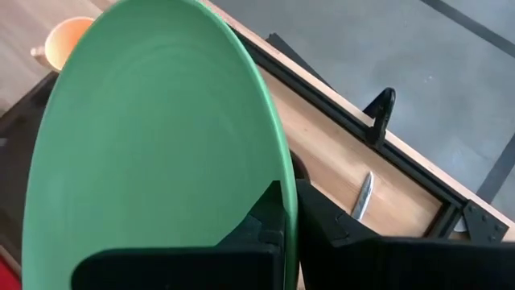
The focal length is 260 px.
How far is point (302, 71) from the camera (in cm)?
46.4
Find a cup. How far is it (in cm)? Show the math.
Location: (51, 55)
Opposite edges: (43, 64), (73, 18)
Size in the image = √((73 − 43)² + (64 − 18)²) = 55 px
Actual size ≈ 8.2 cm
Distance from the camera = focal length × actual size ÷ size in the image = 260 × 8.2 ÷ 55 = 38.8 cm
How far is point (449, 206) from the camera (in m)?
0.401
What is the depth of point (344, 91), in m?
1.359
